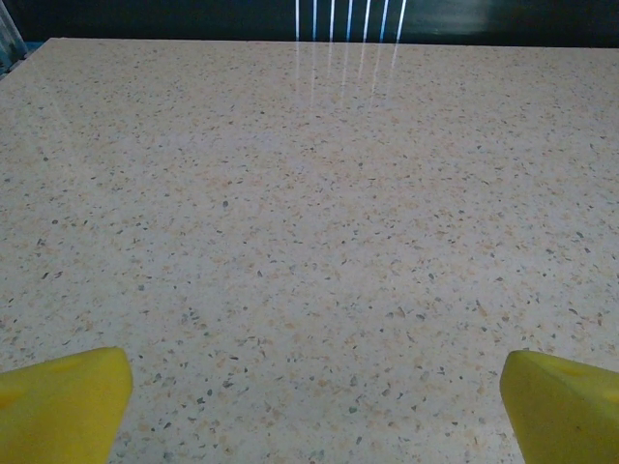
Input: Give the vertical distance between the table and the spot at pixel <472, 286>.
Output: Around 0 mm
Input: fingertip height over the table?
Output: Around 71 mm
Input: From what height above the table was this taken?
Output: Around 163 mm
